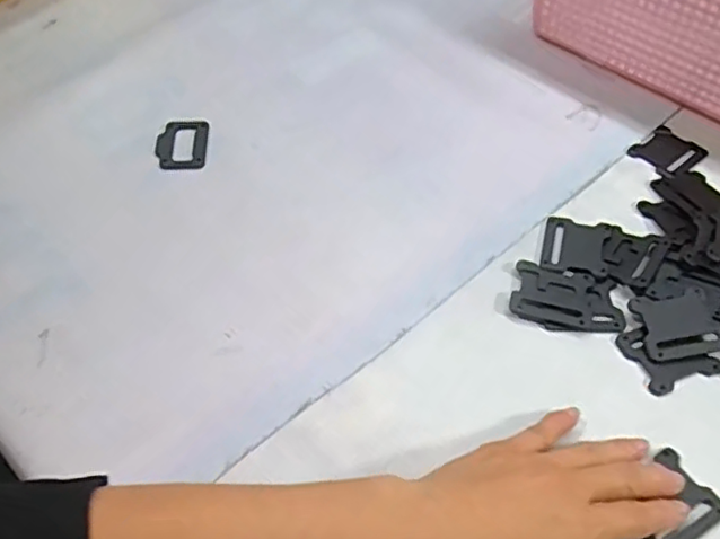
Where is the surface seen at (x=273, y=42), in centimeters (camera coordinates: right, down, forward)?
(-8.1, -21.3, 64.3)

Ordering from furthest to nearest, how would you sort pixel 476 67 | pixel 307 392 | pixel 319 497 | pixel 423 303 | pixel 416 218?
1. pixel 476 67
2. pixel 416 218
3. pixel 423 303
4. pixel 307 392
5. pixel 319 497

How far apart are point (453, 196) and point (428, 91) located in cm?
13.2

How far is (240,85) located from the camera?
595 millimetres

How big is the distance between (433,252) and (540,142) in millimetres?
154

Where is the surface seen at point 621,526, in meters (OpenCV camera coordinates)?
(0.122, 0.120, 0.319)

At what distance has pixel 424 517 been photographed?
0.30 meters

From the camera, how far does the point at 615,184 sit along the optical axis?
0.52m

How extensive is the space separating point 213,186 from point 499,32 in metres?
0.33

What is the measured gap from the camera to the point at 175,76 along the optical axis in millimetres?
592

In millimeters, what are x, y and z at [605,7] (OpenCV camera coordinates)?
(209, -223, 583)

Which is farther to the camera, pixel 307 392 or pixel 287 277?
pixel 287 277

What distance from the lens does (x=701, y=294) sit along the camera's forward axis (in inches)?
17.31

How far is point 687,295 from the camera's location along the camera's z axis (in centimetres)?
43.9

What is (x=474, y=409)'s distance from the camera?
15.56 inches

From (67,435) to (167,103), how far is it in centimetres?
29.4

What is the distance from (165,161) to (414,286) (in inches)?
8.74

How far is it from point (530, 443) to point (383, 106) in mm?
330

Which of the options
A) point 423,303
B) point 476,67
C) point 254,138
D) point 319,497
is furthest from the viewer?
point 476,67

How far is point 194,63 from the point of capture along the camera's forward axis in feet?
1.99

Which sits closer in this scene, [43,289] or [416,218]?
[43,289]

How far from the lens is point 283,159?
20.93 inches

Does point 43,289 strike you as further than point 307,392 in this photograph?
Yes
